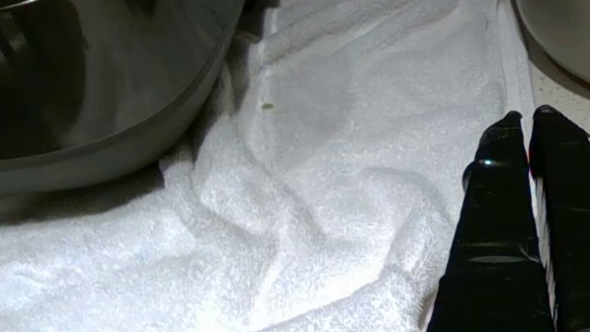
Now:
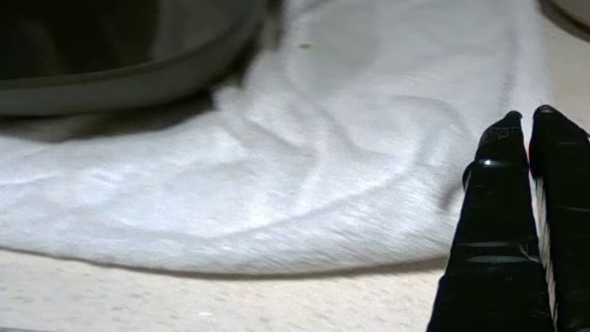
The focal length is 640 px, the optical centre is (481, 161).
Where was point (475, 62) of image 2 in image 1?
[459, 125]
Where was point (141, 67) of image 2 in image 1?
[75, 149]
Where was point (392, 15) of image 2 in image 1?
[368, 67]
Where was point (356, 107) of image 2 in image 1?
[324, 182]
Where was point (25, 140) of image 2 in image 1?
out of view
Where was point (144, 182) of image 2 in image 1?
[77, 280]
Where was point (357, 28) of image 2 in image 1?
[328, 83]
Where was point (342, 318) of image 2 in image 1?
out of view
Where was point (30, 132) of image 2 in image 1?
out of view
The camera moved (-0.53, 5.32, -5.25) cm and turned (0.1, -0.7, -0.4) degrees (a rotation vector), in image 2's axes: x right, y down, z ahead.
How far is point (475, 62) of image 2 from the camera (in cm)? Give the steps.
In image 1: (459, 125)
Lens distortion: small
Corrected for the turn = (459, 125) rotated by (-0.1, 0.7, 0.4) degrees = (467, 126)
Parallax in y = 126 - 62 = 64 px
Pixels from centre = 126 - 161 = -35 px
Depth = (focal length * move down - pixels from centre * move ahead) / parallax = (640 * 5.32 - (-35) * (-5.25)) / 64 = (3404.8 - 183.75) / 64 = 3221.05 / 64 = 50.3 cm
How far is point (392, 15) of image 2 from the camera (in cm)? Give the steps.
In image 1: (368, 67)
Lens distortion: small
Corrected for the turn = (368, 67) rotated by (-0.1, 0.7, 0.4) degrees = (377, 68)
Parallax in y = 68 - 15 = 53 px
Pixels from centre = 68 - 161 = -93 px
Depth = (focal length * move down - pixels from centre * move ahead) / parallax = (640 * 5.32 - (-93) * (-5.25)) / 53 = (3404.8 - 488.25) / 53 = 2916.55 / 53 = 55.0 cm
